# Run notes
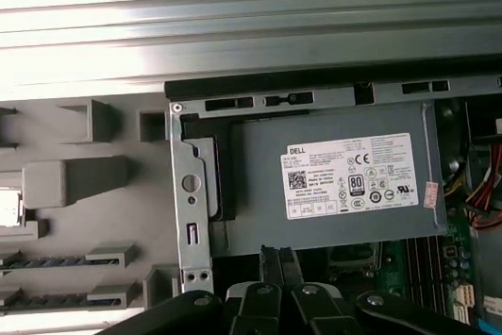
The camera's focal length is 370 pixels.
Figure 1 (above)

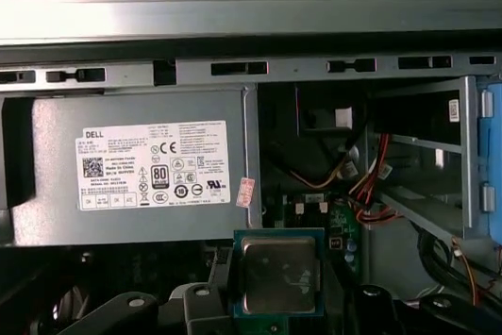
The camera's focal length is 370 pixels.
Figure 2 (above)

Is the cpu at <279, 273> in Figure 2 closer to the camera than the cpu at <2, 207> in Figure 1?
Yes
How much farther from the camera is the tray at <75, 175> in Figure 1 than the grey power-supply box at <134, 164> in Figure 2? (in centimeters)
5.4
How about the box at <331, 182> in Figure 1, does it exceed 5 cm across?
Yes
